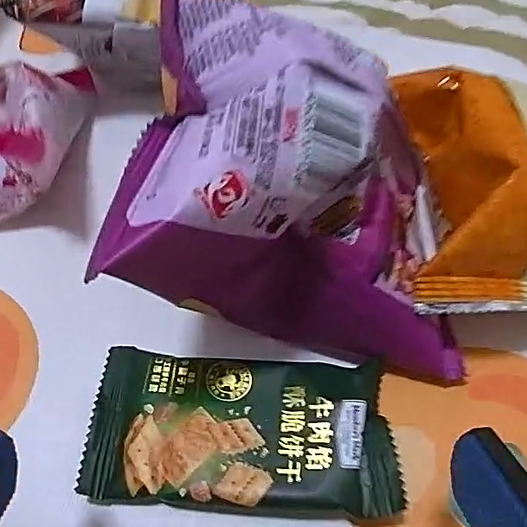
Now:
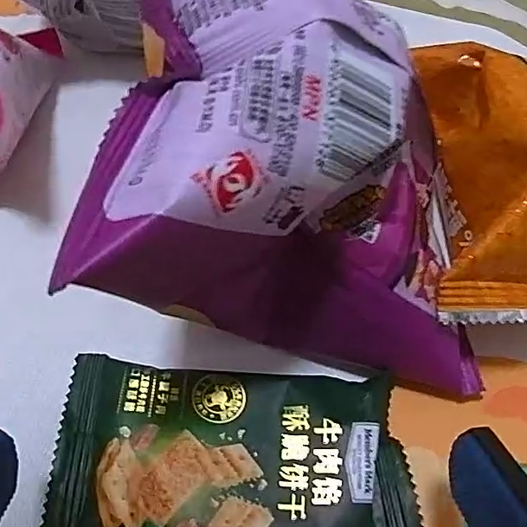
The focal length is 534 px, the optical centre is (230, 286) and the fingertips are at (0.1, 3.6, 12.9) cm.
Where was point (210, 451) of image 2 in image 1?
[220, 424]
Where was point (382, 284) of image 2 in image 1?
[365, 280]
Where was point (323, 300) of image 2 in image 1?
[315, 295]
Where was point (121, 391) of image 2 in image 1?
[146, 376]
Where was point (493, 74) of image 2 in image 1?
[467, 94]
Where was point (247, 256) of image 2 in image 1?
[245, 256]
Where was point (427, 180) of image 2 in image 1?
[409, 190]
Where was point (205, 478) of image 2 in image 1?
[215, 447]
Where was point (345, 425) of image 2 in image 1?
[336, 402]
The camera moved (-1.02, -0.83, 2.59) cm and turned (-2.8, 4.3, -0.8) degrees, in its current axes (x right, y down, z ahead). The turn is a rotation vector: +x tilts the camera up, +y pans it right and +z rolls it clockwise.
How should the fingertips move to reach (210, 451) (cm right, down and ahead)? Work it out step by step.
Match in image 1: (220, 424)
Lens distortion: small
Without the rotation = (220, 424) rotated by (2.8, -4.3, 0.8) degrees = (178, 397)
Parallax in y = 397 − 451 = -54 px
Pixels from centre = 397 − 286 = 111 px
Depth = (focal length × move down − pixels from centre × move ahead) ÷ parallax = (534 × (-0.83) − 111 × 2.59) ÷ (-54) = (-443.22 − 287.49) ÷ (-54) = -730.71 ÷ (-54) = 13.5 cm
Right of the camera = (x − centre x) × depth ÷ focal length = (210 − 230) × 13.5 ÷ 534 = -0.5 cm
Down from the camera = (y − centre y) × depth ÷ focal length = (451 − 286) × 13.5 ÷ 534 = 4.2 cm
Offset = (right, down, depth) − fingertips = (-0.5, 4.2, 13.5) − (0.1, 3.6, 12.9) = (-0.6, 0.6, 0.6) cm
Between the fingers? yes
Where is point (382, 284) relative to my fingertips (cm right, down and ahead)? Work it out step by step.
Match in image 1: (365, 280)
Lens distortion: small
Without the rotation = (365, 280) rotated by (2.8, -4.3, 0.8) degrees = (324, 256)
Parallax in x = 324 − 382 = -58 px
Pixels from centre = 324 − 230 = 94 px
Depth = (focal length × move right − pixels from centre × move ahead) ÷ parallax = (534 × (-1.02) − 94 × 2.59) ÷ (-58) = (-544.68 − 243.46) ÷ (-58) = -788.14 ÷ (-58) = 13.6 cm
Right of the camera = (x − centre x) × depth ÷ focal length = (382 − 230) × 13.6 ÷ 534 = 3.9 cm
Down from the camera = (y − centre y) × depth ÷ focal length = (284 − 286) × 13.6 ÷ 534 = -0.1 cm
Offset = (right, down, depth) − fingertips = (3.9, -0.1, 13.6) − (0.1, 3.6, 12.9) = (3.8, -3.7, 0.7) cm
Between the fingers? no
